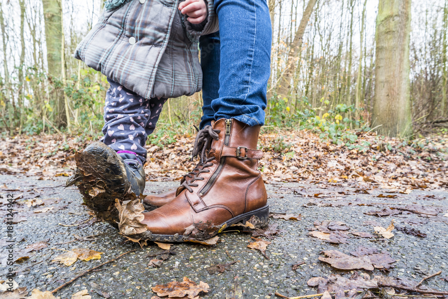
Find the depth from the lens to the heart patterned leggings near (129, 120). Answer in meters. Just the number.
0.734
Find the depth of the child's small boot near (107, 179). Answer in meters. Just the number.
0.542
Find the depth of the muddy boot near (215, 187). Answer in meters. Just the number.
0.632
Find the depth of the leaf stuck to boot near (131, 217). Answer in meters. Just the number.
0.554
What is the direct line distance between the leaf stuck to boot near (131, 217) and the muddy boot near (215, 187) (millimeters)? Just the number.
171
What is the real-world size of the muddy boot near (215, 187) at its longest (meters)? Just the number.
0.296
